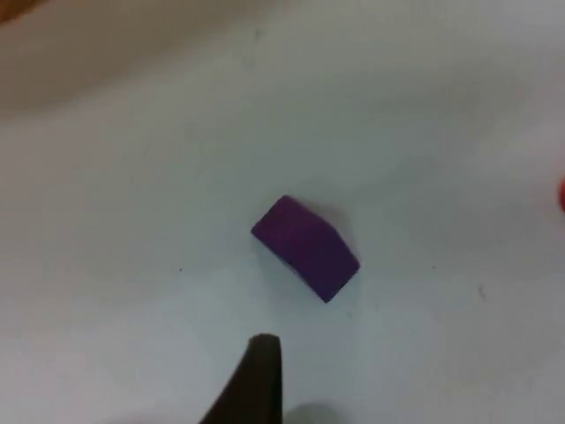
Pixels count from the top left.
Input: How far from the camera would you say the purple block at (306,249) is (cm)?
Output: Approximately 28.7 cm.
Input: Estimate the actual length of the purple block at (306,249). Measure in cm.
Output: I'd guess 6.0 cm.
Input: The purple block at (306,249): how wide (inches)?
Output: Close to 1.2 in.
